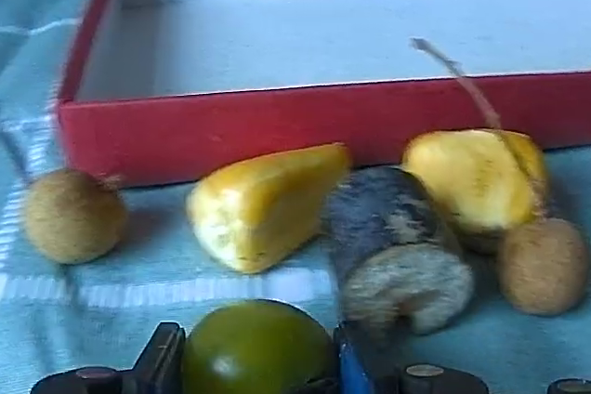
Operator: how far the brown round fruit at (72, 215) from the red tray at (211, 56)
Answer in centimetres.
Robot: 14.3 centimetres
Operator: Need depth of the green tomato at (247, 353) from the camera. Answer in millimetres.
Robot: 131 millimetres
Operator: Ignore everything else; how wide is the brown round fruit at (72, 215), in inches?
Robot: 1.2 inches
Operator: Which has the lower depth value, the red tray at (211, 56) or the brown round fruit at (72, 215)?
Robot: the brown round fruit
